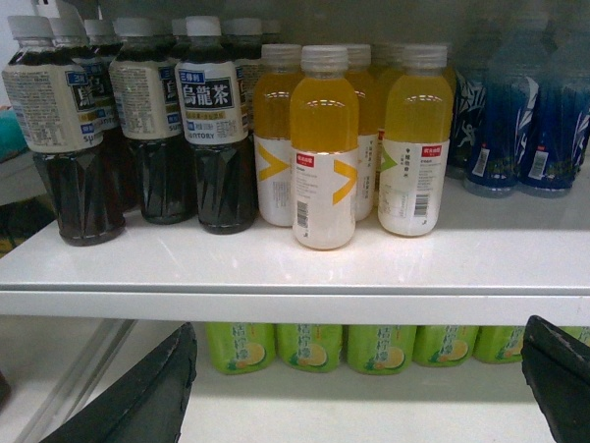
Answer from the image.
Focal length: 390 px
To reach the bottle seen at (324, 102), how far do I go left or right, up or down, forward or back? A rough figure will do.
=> 1 centimetre to the left / 1 centimetre up / 27 centimetres forward
